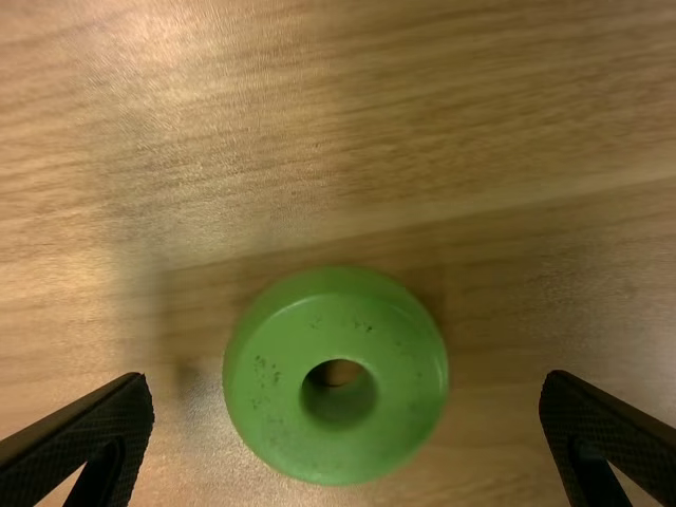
Give me the depth of the point at (182, 128). I need it in centimetres. Tell me briefly.

Looks like 9.6 cm.

depth from camera for the point at (525, 227)
I need it in centimetres. Answer in a sentence.

It's about 10.6 cm away.

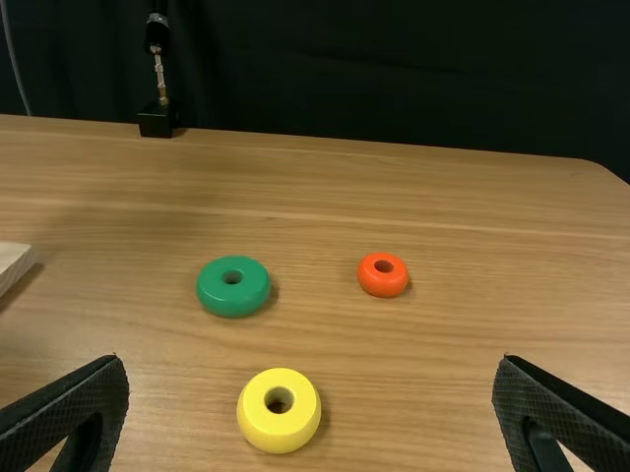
Give me the depth of the point at (321, 269). I need it in centimetres. Tell me briefly.

Looks like 35.0 cm.

depth from camera for the point at (491, 56)
I need it in centimetres. Answer in a sentence.

It's about 62.8 cm away.

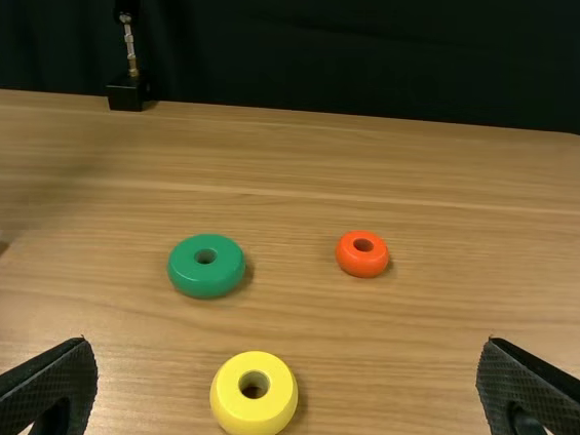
Give me the depth of the point at (378, 357). I need it in centimetres. Tell me briefly.

Looks like 26.8 cm.

depth from camera for the point at (543, 268)
I need it in centimetres. Answer in a sentence.

It's about 35.6 cm away.

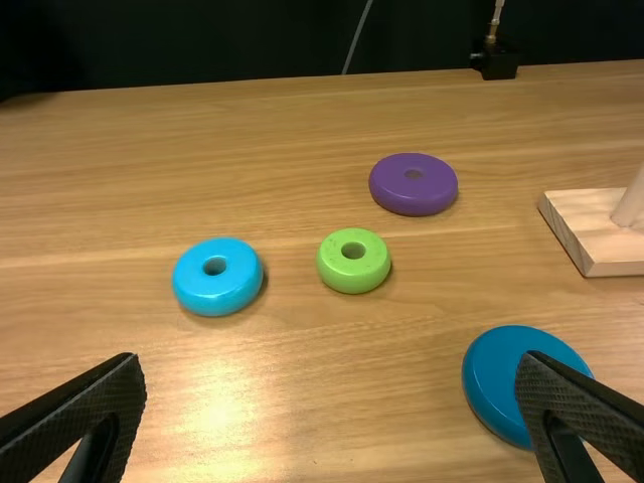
Give me the depth of the point at (369, 104). I need it in centimetres. Tell me briefly.

Looks like 49.8 cm.

depth from camera for the point at (199, 22)
I need it in centimetres. Answer in a sentence.

It's about 52.8 cm away.

